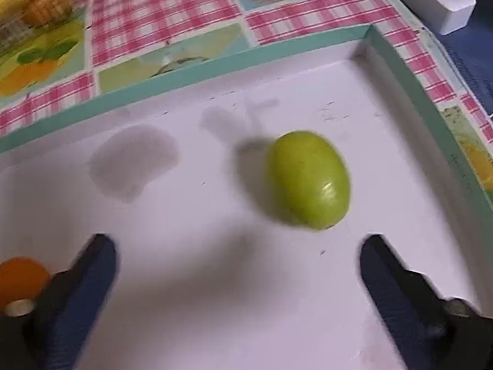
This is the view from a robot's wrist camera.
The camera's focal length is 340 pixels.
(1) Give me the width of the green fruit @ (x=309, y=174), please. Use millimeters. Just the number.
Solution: 35
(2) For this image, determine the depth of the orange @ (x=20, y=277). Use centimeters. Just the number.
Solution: 14.6
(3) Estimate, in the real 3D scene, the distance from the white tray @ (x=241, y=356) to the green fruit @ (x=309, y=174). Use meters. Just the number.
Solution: 0.097
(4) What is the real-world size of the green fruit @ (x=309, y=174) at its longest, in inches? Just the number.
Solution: 2.0
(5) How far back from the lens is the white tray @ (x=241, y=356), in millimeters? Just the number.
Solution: 145
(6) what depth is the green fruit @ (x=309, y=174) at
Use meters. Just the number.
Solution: 0.152
